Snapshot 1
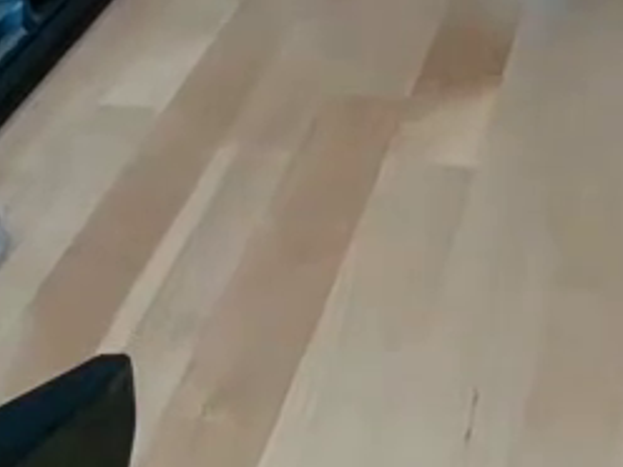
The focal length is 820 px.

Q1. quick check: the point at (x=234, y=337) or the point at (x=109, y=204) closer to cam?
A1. The point at (x=234, y=337)

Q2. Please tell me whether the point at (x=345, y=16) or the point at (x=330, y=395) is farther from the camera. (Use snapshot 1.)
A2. The point at (x=345, y=16)

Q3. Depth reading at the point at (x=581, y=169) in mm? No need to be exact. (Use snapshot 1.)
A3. ~404 mm

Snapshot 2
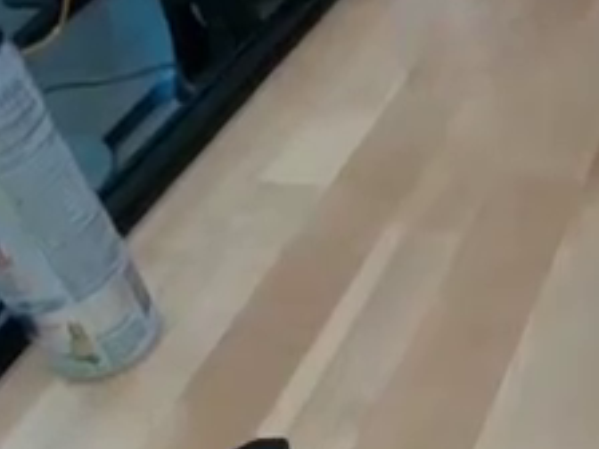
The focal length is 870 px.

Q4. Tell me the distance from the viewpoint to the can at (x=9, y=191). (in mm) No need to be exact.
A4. ~360 mm

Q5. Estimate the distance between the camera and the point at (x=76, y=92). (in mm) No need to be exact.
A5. ~2674 mm

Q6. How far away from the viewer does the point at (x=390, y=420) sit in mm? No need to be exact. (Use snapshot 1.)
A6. ~321 mm

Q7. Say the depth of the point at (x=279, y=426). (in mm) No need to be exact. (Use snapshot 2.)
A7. ~375 mm

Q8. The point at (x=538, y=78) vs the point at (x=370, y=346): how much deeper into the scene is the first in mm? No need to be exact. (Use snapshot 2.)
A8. ~138 mm

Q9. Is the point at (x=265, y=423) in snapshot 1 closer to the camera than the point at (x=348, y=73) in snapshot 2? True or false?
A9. True

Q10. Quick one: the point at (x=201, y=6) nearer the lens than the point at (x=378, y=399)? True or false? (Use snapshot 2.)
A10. False

